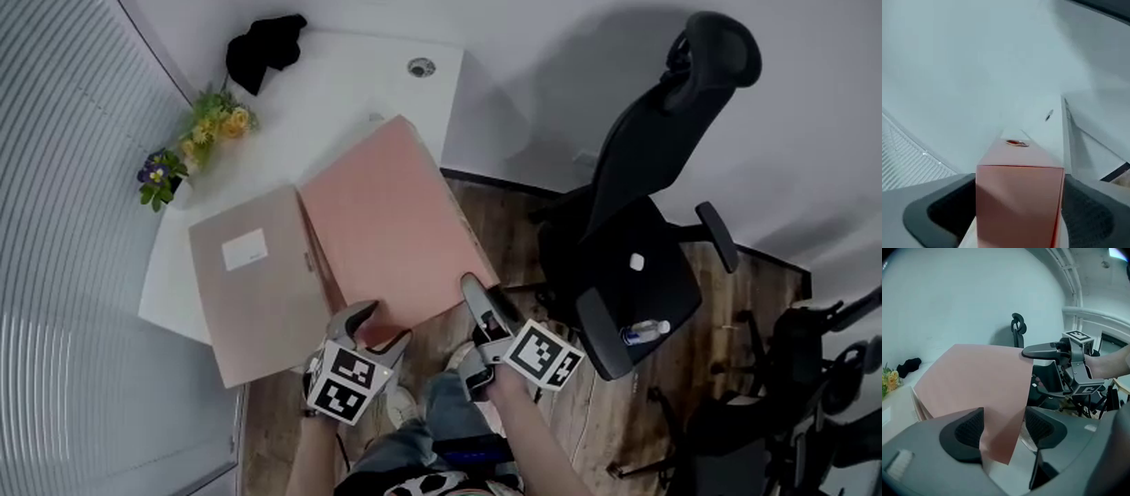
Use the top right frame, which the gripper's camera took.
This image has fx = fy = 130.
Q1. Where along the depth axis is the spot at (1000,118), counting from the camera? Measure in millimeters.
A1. 820 millimeters.

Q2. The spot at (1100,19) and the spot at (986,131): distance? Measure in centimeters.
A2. 89 centimeters.

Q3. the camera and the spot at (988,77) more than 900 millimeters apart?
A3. No.

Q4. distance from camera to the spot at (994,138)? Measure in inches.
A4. 36 inches.

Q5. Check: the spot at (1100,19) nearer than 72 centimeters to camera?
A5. Yes.

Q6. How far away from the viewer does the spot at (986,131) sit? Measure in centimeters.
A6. 92 centimeters.

